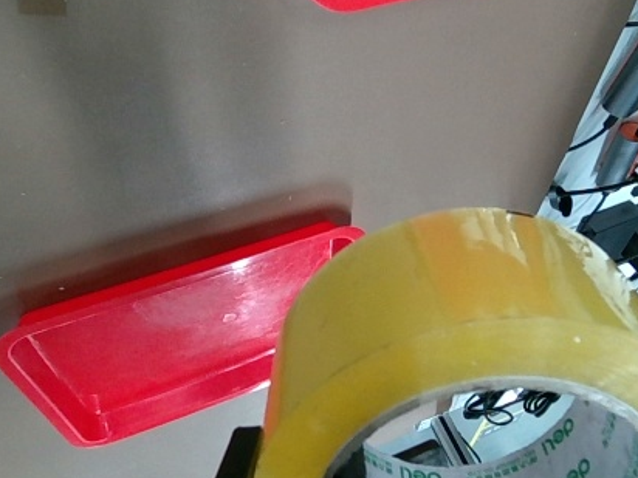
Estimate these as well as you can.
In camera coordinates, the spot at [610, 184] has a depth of 73 cm.
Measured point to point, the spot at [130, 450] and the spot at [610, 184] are 69 cm apart.
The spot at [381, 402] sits 12 cm from the camera.
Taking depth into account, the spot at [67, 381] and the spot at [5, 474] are 24 cm apart.
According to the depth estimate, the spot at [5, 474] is 70 cm from the camera.
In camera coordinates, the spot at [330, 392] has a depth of 12 cm.
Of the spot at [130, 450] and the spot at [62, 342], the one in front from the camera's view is the spot at [62, 342].
